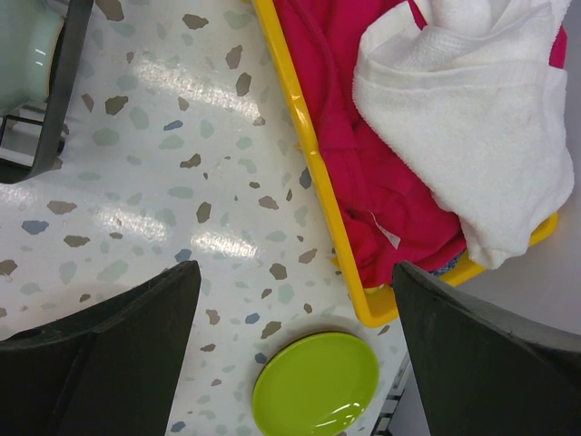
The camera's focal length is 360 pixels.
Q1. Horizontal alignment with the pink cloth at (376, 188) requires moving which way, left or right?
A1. right

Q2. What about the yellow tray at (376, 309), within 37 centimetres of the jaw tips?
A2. yes

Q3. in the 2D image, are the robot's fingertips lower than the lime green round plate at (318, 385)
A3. no

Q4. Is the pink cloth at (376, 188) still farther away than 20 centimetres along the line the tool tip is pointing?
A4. no

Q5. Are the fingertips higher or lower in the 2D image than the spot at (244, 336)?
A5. higher

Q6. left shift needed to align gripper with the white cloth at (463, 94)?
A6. no

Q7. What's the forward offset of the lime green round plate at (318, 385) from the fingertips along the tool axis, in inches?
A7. 1.5

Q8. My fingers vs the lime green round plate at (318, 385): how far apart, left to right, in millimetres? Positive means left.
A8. -25

